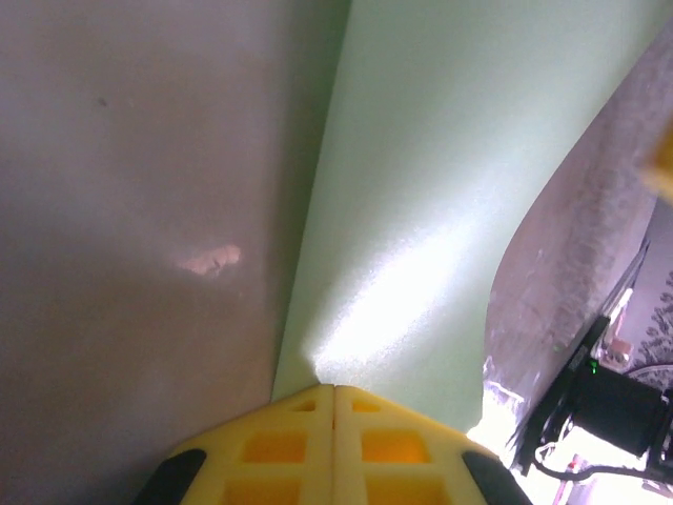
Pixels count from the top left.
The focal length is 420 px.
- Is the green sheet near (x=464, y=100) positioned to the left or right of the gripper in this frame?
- Right.
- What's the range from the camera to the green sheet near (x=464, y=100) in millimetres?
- 98 mm.
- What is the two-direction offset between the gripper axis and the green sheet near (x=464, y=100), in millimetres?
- 31 mm to the right, 62 mm up.
